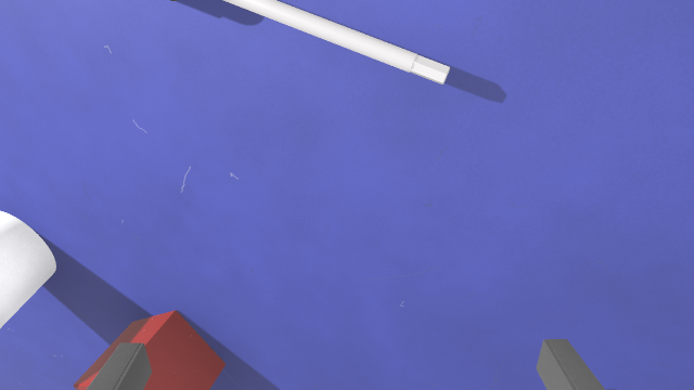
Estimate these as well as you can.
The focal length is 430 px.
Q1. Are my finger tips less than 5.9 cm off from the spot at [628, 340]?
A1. no

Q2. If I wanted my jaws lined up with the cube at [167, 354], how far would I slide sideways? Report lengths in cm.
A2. Probably 10.0 cm left.

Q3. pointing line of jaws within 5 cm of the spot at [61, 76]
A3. no

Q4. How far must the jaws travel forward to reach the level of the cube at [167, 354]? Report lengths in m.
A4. About 0.103 m along the axis.

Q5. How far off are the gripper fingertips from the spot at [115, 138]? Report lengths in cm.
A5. approx 15.0 cm

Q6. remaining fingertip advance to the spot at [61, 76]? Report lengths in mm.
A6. Still 110 mm.

